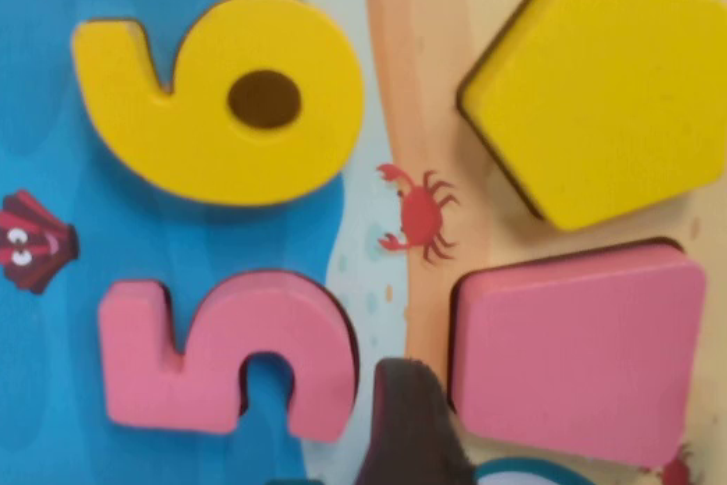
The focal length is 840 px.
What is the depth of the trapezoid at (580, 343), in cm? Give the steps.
Real span ≈ 3.5 cm
Endpoints: (454, 322), (693, 363)
Apparent span = √((693 - 454)² + (363 - 322)²) = 242 px
Distance = focal length × real span / apparent span = 840 × 3.5 / 242 = 12.1 cm
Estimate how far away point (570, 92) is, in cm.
11.3
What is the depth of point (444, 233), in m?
0.127
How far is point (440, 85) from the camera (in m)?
0.120
